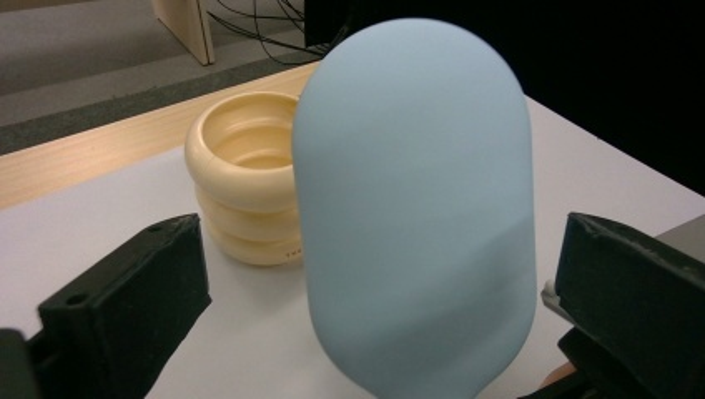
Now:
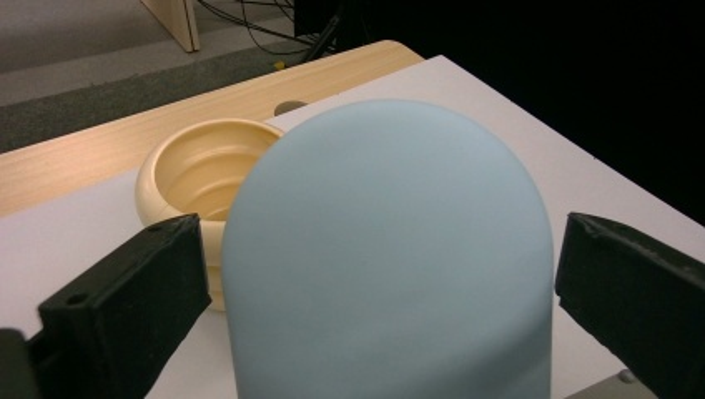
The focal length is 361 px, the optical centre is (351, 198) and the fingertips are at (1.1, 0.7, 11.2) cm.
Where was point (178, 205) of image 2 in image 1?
[227, 160]
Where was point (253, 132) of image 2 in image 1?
[282, 105]
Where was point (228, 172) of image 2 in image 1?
[263, 143]
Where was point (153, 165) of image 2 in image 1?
[201, 127]
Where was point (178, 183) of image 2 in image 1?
[224, 145]
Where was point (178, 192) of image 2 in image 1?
[224, 152]
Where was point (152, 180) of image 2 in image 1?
[199, 140]
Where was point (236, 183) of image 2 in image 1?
[273, 153]
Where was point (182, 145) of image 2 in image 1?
[221, 115]
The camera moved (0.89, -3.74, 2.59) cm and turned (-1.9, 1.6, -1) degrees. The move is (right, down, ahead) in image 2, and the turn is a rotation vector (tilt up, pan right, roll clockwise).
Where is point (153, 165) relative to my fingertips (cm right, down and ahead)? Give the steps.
In image 1: (201, 127)
Lens distortion: small
With the camera's turn undone = (201, 127) rotated by (1.9, -1.6, 1) degrees = (189, 111)
Parallax in y = 111 - 165 = -54 px
Pixels from centre = 111 - 198 = -87 px
Depth = (focal length * move down - pixels from centre * move ahead) / parallax = (361 * (-3.74) - (-87) * 2.59) / (-54) = (-1350.14 - (-225.33)) / (-54) = -1124.81 / (-54) = 20.8 cm
Right of the camera = (x - centre x) * depth / focal length = (153 - 351) * 20.8 / 361 = -11.4 cm
Down from the camera = (y - centre y) * depth / focal length = (165 - 198) * 20.8 / 361 = -1.9 cm
Offset = (right, down, depth) - fingertips = (-11.4, -1.9, 20.8) - (1.1, 0.7, 11.2) = (-12.5, -2.6, 9.6) cm
Would closing now pinch that exact spot? no
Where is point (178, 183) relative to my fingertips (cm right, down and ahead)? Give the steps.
In image 1: (224, 145)
Lens distortion: small
With the camera's turn undone = (224, 145) rotated by (1.9, -1.6, 1) degrees = (213, 130)
Parallax in y = 130 - 183 = -53 px
Pixels from centre = 130 - 198 = -68 px
Depth = (focal length * move down - pixels from centre * move ahead) / parallax = (361 * (-3.74) - (-68) * 2.59) / (-53) = (-1350.14 - (-176.12)) / (-53) = -1174.02 / (-53) = 22.2 cm
Right of the camera = (x - centre x) * depth / focal length = (178 - 351) * 22.2 / 361 = -10.6 cm
Down from the camera = (y - centre y) * depth / focal length = (183 - 198) * 22.2 / 361 = -0.9 cm
Offset = (right, down, depth) - fingertips = (-10.6, -0.9, 22.2) - (1.1, 0.7, 11.2) = (-11.7, -1.6, 11.0) cm
Would closing now pinch that exact spot? no
